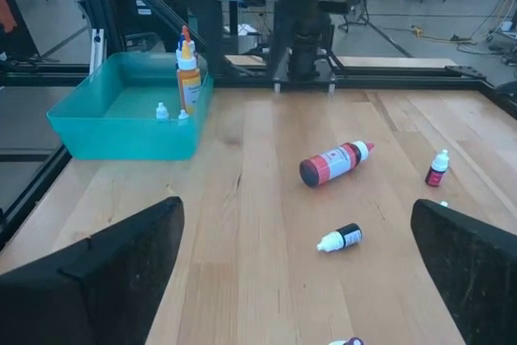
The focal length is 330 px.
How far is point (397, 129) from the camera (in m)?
0.532
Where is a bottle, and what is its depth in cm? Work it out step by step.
Pixel: (329, 164)
Edges: (332, 149), (343, 173)
Apparent size = √((343 − 332)² + (173 − 149)²) = 26 px
True size ≈ 3.4 cm
Distance = focal length × true size ÷ apparent size = 330 × 3.4 ÷ 26 = 43.2 cm
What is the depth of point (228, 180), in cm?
41.4
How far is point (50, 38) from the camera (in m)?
3.194
